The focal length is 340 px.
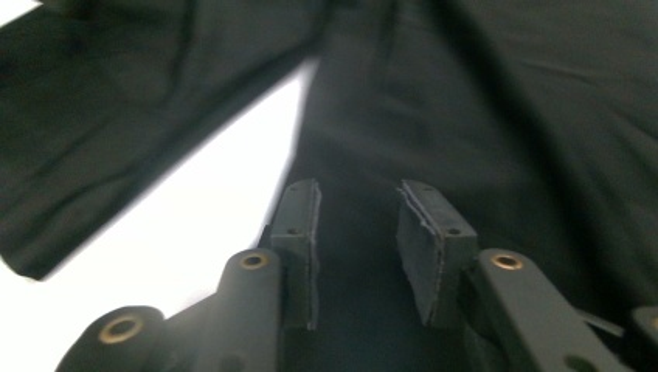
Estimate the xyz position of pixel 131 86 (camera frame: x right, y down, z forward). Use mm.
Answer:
(-113, -57, 192)

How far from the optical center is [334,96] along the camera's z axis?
179 mm

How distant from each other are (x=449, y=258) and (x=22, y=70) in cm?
26.3

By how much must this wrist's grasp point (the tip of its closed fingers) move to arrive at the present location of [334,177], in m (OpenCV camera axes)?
(-0.006, -0.010, 0.037)

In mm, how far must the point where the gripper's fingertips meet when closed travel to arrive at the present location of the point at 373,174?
39

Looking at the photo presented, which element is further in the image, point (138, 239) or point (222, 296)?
point (138, 239)

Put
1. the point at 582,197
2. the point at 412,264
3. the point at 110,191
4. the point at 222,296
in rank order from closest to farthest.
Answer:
the point at 222,296 < the point at 412,264 < the point at 582,197 < the point at 110,191

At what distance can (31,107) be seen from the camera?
7.36 inches

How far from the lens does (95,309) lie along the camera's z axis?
0.436 ft

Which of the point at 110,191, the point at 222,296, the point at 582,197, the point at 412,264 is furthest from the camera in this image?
the point at 110,191

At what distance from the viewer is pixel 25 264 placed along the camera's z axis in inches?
5.65

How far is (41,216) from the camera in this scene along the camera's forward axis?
0.153m

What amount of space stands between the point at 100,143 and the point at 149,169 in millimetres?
34

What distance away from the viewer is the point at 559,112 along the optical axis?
0.162m

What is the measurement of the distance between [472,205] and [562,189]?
0.037 m

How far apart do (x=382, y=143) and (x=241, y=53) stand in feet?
0.339

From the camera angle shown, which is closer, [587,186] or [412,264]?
[412,264]

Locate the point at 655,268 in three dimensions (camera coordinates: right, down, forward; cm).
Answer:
(9.8, 2.5, 10.1)

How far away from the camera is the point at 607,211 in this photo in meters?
0.119

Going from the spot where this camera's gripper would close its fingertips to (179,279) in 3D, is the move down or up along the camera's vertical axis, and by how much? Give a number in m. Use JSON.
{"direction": "down", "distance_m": 0.032}

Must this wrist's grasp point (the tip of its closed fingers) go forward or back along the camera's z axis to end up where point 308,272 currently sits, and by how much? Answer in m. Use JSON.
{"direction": "back", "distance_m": 0.039}

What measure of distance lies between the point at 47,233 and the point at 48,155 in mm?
44

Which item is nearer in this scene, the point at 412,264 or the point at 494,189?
the point at 412,264

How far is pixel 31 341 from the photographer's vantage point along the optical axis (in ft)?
0.421

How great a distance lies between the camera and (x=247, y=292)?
61 millimetres

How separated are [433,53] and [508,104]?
52 mm

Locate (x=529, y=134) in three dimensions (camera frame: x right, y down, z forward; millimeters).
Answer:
(94, -24, 156)
